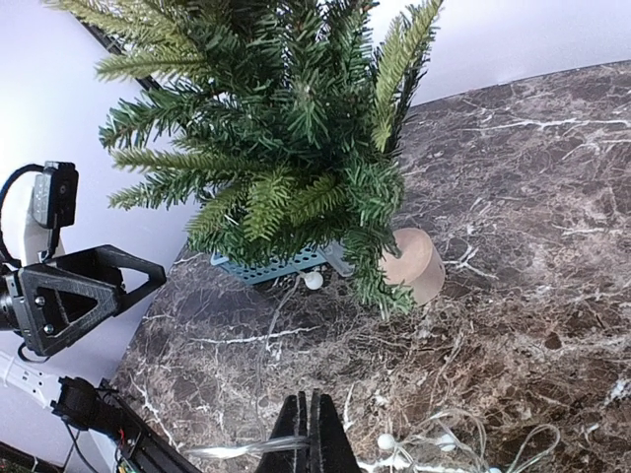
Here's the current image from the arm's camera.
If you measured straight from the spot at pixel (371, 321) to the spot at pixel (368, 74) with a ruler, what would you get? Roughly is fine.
27 centimeters
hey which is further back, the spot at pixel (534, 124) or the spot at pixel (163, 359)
The spot at pixel (163, 359)
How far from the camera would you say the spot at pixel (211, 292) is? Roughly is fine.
62 centimeters
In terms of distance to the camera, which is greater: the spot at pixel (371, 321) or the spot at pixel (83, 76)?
The spot at pixel (83, 76)
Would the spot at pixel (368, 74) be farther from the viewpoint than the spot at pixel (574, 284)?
No
